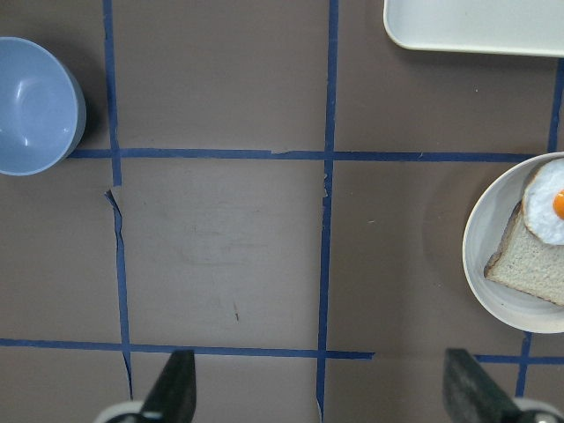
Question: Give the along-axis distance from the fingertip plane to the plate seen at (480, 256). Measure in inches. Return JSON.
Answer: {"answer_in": 11.8}

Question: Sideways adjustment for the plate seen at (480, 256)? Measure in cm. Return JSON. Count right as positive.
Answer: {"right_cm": 20.5}

